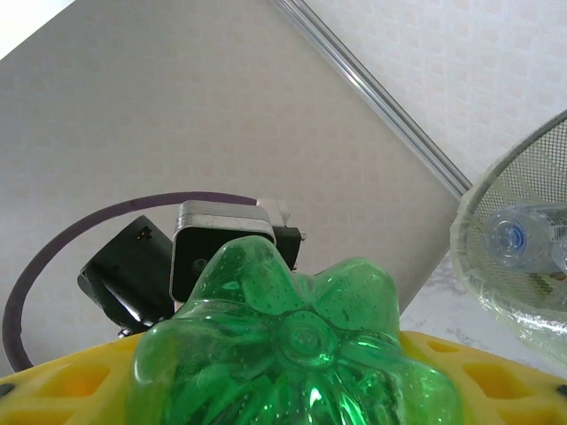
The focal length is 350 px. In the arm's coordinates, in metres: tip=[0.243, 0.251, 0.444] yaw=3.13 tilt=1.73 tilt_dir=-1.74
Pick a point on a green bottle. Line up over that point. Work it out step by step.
Green bottle: at (268, 344)
Where the gripper would land: (285, 349)
Gap right in the picture ≈ 0.006 m (measured in the arm's xy plane; from this camera angle, the point appears left of the landing spot)
Gap up in the picture ≈ -0.018 m
Picture right, in the arm's axes = (cos(yaw), sin(yaw)) = (cos(3.13), sin(3.13)) = (-1.000, 0.012)
Picture up, in the arm's axes = (-sin(yaw), cos(yaw)) = (-0.012, -1.000)
Move = gap right · picture right + gap up · picture up = 0.006 · (-1.000, 0.012) + (-0.018) · (-0.012, -1.000) = (-0.006, 0.018) m
New position = tip + move = (0.243, 0.251) + (-0.006, 0.018) = (0.237, 0.269) m
Length of the move = √((-0.006)² + 0.018²) = 0.019 m
Lined up to begin with (within 0.02 m)? 0.019 < 0.02, so yes
